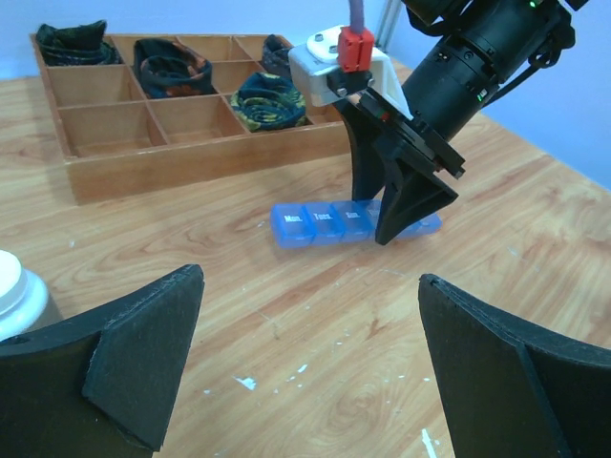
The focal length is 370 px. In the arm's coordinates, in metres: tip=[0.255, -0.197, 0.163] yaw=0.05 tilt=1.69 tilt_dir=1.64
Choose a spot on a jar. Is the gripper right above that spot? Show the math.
Jar: pixel (29, 309)
Where the gripper would land: (266, 418)
Error right in the image ≈ -0.140 m
Error up in the image ≈ 0.018 m
Image right, in the arm's axes = (cos(yaw), sin(yaw)) = (cos(0.05), sin(0.05)) = (0.999, 0.050)
Image up, in the arm's axes = (-sin(yaw), cos(yaw)) = (-0.050, 0.999)
Move = error right × image right + error up × image up = -0.140 × (0.999, 0.050) + 0.018 × (-0.050, 0.999) = (-0.141, 0.011) m
Goal = tip + move = (0.255, -0.197) + (-0.141, 0.011) = (0.114, -0.186) m
Distance to move = √((-0.141)² + 0.011²) = 0.141 m
Lined up (within 0.02 m)? 0.141 ≥ 0.02, so no
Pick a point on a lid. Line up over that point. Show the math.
Lid: pixel (13, 277)
Where the gripper would land: (266, 418)
Error right in the image ≈ -0.145 m
Error up in the image ≈ 0.024 m
Image right, in the arm's axes = (cos(yaw), sin(yaw)) = (cos(0.05), sin(0.05)) = (0.999, 0.050)
Image up, in the arm's axes = (-sin(yaw), cos(yaw)) = (-0.050, 0.999)
Move = error right × image right + error up × image up = -0.145 × (0.999, 0.050) + 0.024 × (-0.050, 0.999) = (-0.146, 0.017) m
Goal = tip + move = (0.255, -0.197) + (-0.146, 0.017) = (0.109, -0.180) m
Distance to move = √((-0.146)² + 0.017²) = 0.147 m
Lined up already (within 0.02 m)? 0.147 ≥ 0.02, so no
